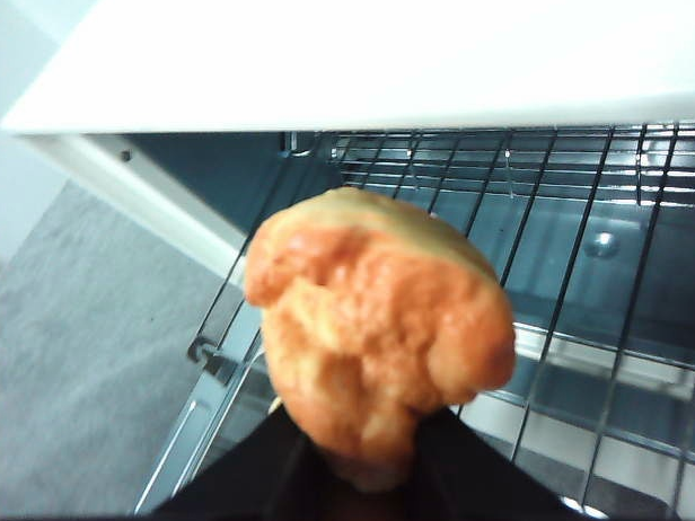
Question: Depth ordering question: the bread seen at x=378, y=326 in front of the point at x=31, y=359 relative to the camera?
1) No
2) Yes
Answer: 2) Yes

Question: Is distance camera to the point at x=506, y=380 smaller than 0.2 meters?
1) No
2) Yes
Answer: 2) Yes

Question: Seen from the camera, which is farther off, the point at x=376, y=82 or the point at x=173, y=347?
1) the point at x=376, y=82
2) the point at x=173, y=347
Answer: 2) the point at x=173, y=347

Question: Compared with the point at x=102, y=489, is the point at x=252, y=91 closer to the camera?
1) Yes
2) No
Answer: 1) Yes

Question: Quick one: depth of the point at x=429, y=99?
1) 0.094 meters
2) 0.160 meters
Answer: 1) 0.094 meters

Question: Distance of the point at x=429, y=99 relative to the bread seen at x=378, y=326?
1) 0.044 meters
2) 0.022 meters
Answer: 1) 0.044 meters

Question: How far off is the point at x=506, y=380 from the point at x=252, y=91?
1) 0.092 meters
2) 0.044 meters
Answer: 1) 0.092 meters

